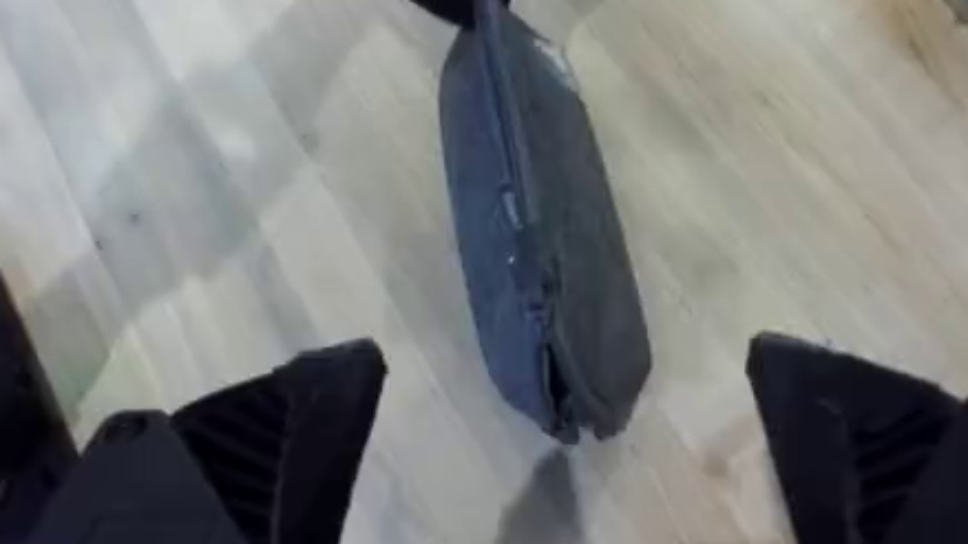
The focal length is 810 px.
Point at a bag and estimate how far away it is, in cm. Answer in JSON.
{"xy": [558, 310], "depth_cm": 34.6}
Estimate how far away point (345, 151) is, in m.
0.482
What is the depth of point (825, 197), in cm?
43.6
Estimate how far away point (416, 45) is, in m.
0.495
